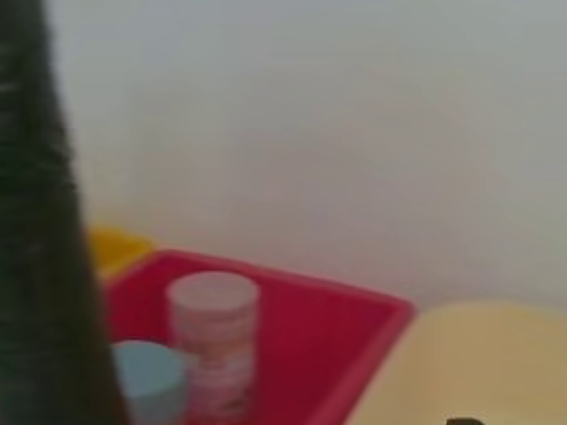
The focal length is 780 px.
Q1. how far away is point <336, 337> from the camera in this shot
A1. 46.4 cm

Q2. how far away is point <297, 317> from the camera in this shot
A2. 47.3 cm

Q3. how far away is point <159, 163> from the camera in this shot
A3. 56.4 cm

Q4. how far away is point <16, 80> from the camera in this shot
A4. 16.2 cm

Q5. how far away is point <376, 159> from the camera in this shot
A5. 49.5 cm

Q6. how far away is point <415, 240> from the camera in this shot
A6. 49.8 cm

